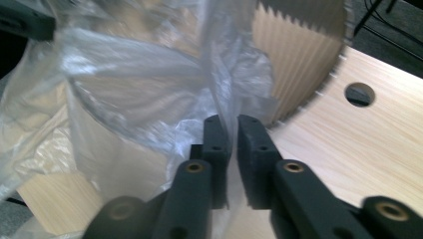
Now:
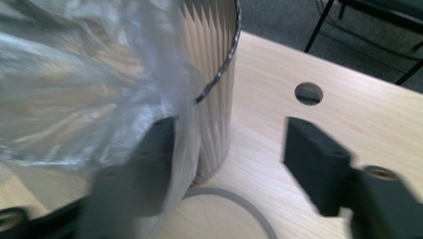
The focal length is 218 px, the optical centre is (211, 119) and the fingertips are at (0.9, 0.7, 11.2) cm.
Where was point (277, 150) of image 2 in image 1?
[320, 148]
